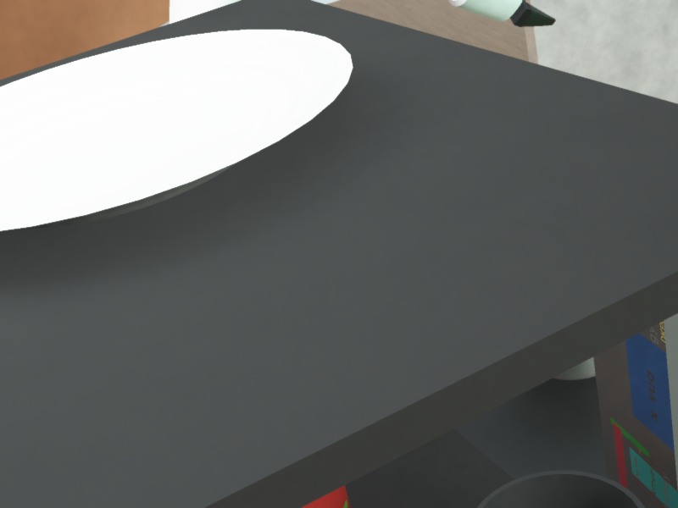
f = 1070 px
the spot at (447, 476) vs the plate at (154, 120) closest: the plate at (154, 120)
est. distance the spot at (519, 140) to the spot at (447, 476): 35.1 cm
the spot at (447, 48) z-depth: 54.0 cm
